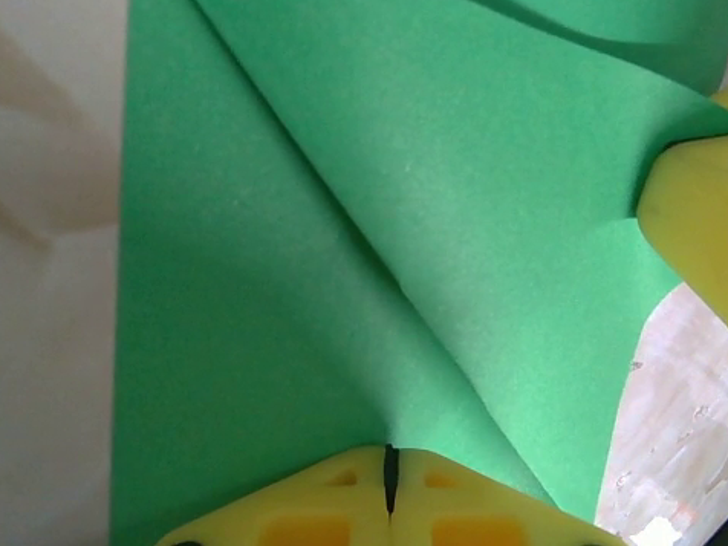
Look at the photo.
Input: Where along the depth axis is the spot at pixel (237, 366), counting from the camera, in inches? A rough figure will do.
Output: 3 inches
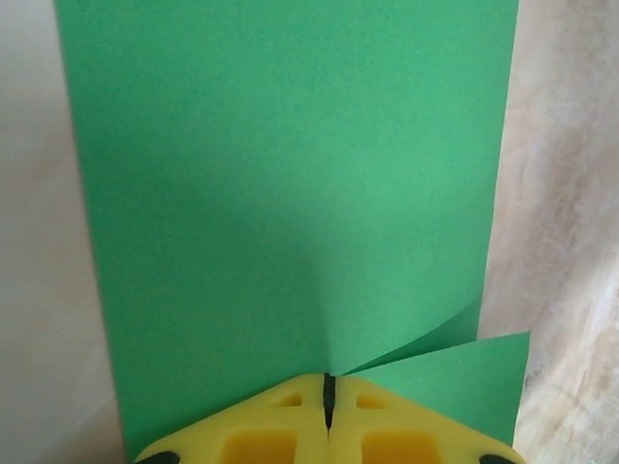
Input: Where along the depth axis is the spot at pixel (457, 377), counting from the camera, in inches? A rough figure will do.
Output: 5 inches
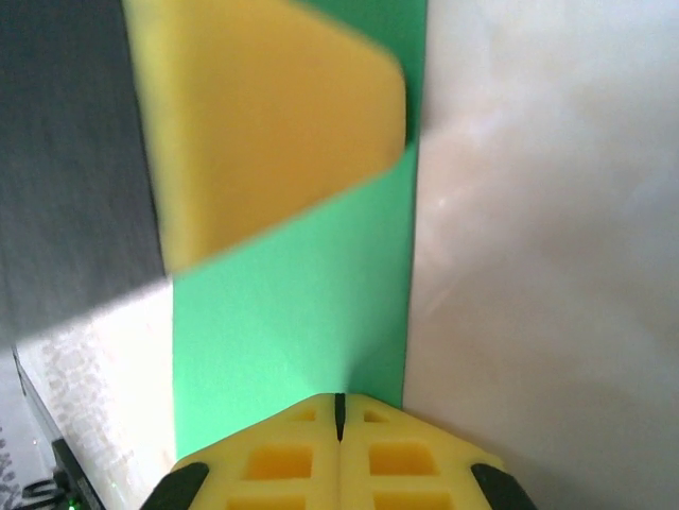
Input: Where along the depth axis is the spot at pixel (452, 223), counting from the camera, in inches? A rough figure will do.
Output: 3 inches
